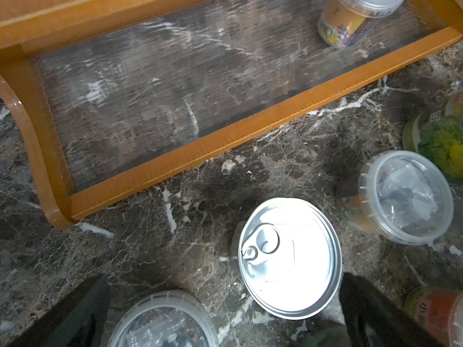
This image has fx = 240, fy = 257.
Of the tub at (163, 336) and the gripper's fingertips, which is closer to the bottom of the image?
the tub at (163, 336)

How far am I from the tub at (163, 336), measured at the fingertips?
89 mm

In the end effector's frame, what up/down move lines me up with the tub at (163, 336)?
down by 77 mm

